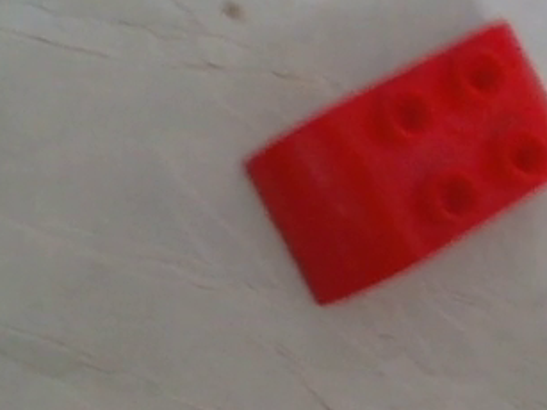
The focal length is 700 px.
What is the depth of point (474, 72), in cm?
12.7
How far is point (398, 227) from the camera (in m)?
0.122
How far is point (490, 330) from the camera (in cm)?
14.3
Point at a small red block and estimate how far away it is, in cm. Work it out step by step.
Location: (414, 184)
Endpoints: (281, 235), (544, 92)
Size in the image = √((544 - 281)² + (235 - 92)²) = 299 px
Actual size ≈ 5.7 cm
Distance from the camera = focal length · actual size / size in the image = 700 · 5.7 / 299 = 13.3 cm
